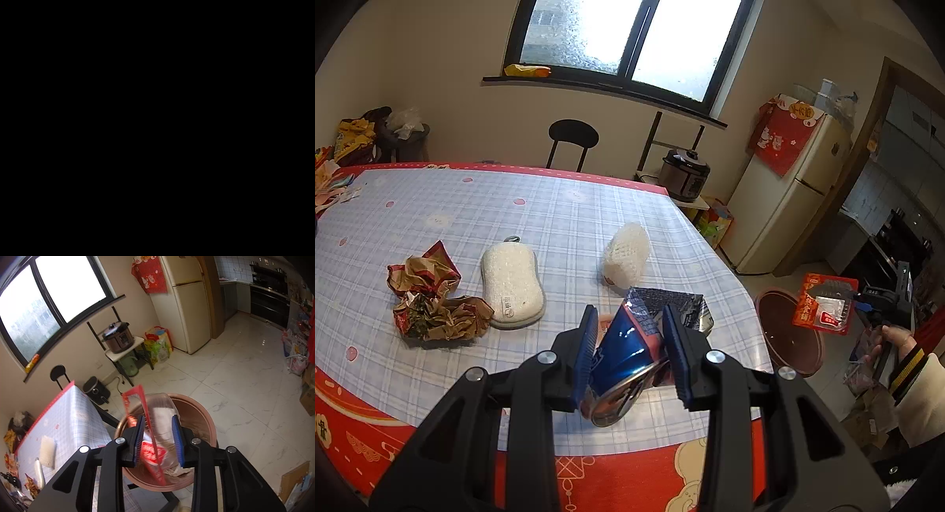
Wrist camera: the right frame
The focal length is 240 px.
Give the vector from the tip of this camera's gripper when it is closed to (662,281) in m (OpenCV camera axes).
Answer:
(0.057, 0.017, 0.301)

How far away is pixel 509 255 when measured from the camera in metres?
0.350

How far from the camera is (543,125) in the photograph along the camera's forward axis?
1179 mm

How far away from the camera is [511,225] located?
42.6 centimetres

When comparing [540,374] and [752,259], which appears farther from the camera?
[752,259]

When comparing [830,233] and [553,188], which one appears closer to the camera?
[553,188]

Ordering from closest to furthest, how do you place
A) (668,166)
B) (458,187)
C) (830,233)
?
(458,187)
(668,166)
(830,233)

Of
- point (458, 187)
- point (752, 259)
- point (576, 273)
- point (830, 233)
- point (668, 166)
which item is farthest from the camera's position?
point (830, 233)

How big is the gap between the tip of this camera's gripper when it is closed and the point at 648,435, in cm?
20.9

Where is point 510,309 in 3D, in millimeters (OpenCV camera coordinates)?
(-156, 74, 281)

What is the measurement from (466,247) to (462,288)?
8.9 cm

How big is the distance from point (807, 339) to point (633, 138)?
1408 mm

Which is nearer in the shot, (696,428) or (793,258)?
(696,428)

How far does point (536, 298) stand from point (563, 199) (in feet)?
0.965

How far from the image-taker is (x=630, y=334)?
10.9 cm

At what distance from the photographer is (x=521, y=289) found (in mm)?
312

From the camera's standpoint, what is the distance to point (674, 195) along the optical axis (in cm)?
137.0

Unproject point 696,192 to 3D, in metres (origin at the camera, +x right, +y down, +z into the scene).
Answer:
(0.379, -0.347, 1.347)

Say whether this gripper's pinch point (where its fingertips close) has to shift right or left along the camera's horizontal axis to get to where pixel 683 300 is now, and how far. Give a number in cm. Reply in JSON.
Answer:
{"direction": "right", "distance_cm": 3.2}

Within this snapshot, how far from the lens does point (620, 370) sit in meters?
0.095

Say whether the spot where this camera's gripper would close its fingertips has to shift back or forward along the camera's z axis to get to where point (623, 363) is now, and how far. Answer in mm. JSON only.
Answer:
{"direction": "back", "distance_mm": 33}

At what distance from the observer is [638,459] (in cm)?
20.2

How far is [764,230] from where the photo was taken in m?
1.496

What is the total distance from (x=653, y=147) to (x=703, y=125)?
397 millimetres

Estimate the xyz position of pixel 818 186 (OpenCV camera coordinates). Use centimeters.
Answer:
(131.9, -46.2, 128.1)

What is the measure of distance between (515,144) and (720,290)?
133.3cm

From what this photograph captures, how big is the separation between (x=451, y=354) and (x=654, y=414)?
268 mm
